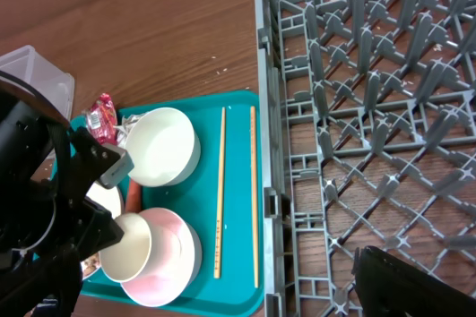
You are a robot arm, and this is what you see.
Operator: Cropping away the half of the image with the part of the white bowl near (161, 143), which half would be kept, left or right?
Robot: right
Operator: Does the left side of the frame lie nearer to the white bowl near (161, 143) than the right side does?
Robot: yes
